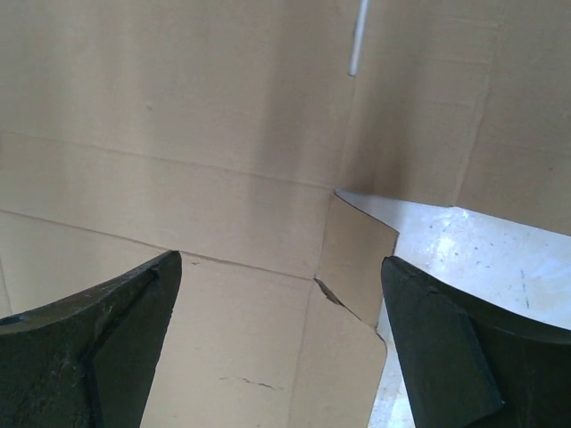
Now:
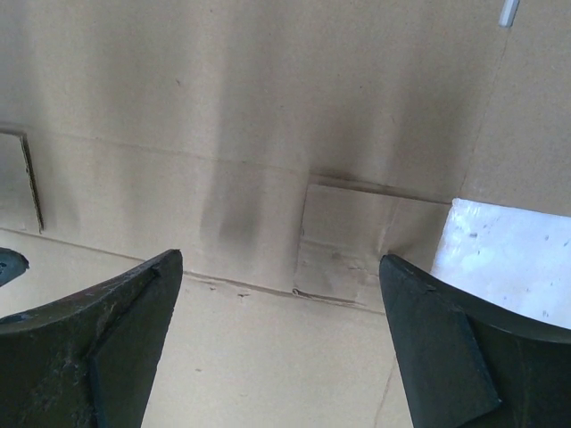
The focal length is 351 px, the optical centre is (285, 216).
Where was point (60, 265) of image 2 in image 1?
[89, 264]
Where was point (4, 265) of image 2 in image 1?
moved
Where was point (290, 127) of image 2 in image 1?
[248, 152]
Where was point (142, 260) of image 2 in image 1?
[151, 256]
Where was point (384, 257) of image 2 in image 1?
on the gripper
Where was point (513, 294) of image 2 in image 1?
[416, 262]
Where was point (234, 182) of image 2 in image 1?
[213, 193]
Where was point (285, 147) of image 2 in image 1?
[246, 166]
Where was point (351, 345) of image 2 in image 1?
[308, 311]
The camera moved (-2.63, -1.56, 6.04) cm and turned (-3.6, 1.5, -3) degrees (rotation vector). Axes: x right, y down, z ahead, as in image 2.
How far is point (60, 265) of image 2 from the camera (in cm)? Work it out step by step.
Match in image 1: (89, 264)
Lens distortion: small
With the camera's turn undone = (89, 264) rotated by (3.6, -1.5, 3) degrees = (76, 232)
Parallax in y = 232 - 265 = -33 px
Pixels from centre = 232 - 216 = 16 px
Depth = (focal length * move down - pixels from centre * move ahead) / parallax = (351 * (-1.56) - 16 * 6.04) / (-33) = (-547.56 - 96.64) / (-33) = -644.2 / (-33) = 19.5 cm
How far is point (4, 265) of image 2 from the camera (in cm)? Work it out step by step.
Match in image 1: it moved, so can't triangulate
Depth ~ 15.2 cm
